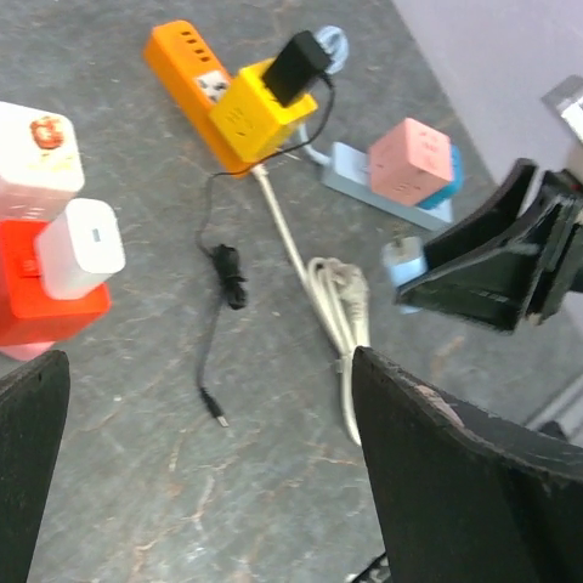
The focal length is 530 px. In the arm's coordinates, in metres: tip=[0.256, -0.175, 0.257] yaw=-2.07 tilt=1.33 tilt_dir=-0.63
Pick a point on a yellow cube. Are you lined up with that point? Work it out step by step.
Yellow cube: at (254, 122)
Where the gripper would land if lowered straight down: (45, 455)
Error right in the image ≈ 0.128 m
Error up in the image ≈ 0.271 m
Image right, in the arm's axes = (cos(yaw), sin(yaw)) = (cos(-2.07), sin(-2.07)) = (-0.479, -0.878)
Image up, in the arm's axes = (-sin(yaw), cos(yaw)) = (0.878, -0.479)
Move = error right · image right + error up · image up = 0.128 · (-0.479, -0.878) + 0.271 · (0.878, -0.479) = (0.177, -0.242) m
Goal = tip + move = (0.256, -0.175) + (0.177, -0.242) = (0.433, -0.417) m
Distance to move = √(0.177² + (-0.242)²) = 0.300 m
Lined up (within 0.02 m)? 0.300 ≥ 0.02, so no
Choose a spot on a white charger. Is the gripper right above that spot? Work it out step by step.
White charger: at (79, 245)
Where the gripper would land if lowered straight down: (45, 455)
Error right in the image ≈ -0.018 m, ignoring height (the point only appears right of the landing spot because of the viewpoint)
Error up in the image ≈ 0.088 m
Image right, in the arm's axes = (cos(yaw), sin(yaw)) = (cos(-2.07), sin(-2.07)) = (-0.479, -0.878)
Image up, in the arm's axes = (-sin(yaw), cos(yaw)) = (0.878, -0.479)
Move = error right · image right + error up · image up = -0.018 · (-0.479, -0.878) + 0.088 · (0.878, -0.479) = (0.086, -0.026) m
Goal = tip + move = (0.256, -0.175) + (0.086, -0.026) = (0.342, -0.201) m
Distance to move = √(0.086² + (-0.026)²) = 0.090 m
Lined up (within 0.02 m)? 0.090 ≥ 0.02, so no
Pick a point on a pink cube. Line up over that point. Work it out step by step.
Pink cube: at (408, 157)
Where the gripper would land if lowered straight down: (45, 455)
Error right in the image ≈ 0.296 m
Error up in the image ≈ 0.283 m
Image right, in the arm's axes = (cos(yaw), sin(yaw)) = (cos(-2.07), sin(-2.07)) = (-0.479, -0.878)
Image up, in the arm's axes = (-sin(yaw), cos(yaw)) = (0.878, -0.479)
Move = error right · image right + error up · image up = 0.296 · (-0.479, -0.878) + 0.283 · (0.878, -0.479) = (0.107, -0.395) m
Goal = tip + move = (0.256, -0.175) + (0.107, -0.395) = (0.363, -0.570) m
Distance to move = √(0.107² + (-0.395)²) = 0.409 m
Lined up before the move (within 0.02 m)? 0.409 ≥ 0.02, so no
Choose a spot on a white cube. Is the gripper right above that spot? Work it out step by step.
White cube: at (18, 152)
Where the gripper would land if lowered straight down: (45, 455)
Error right in the image ≈ -0.053 m
Error up in the image ≈ 0.161 m
Image right, in the arm's axes = (cos(yaw), sin(yaw)) = (cos(-2.07), sin(-2.07)) = (-0.479, -0.878)
Image up, in the arm's axes = (-sin(yaw), cos(yaw)) = (0.878, -0.479)
Move = error right · image right + error up · image up = -0.053 · (-0.479, -0.878) + 0.161 · (0.878, -0.479) = (0.167, -0.031) m
Goal = tip + move = (0.256, -0.175) + (0.167, -0.031) = (0.423, -0.206) m
Distance to move = √(0.167² + (-0.031)²) = 0.170 m
Lined up (within 0.02 m)? 0.170 ≥ 0.02, so no
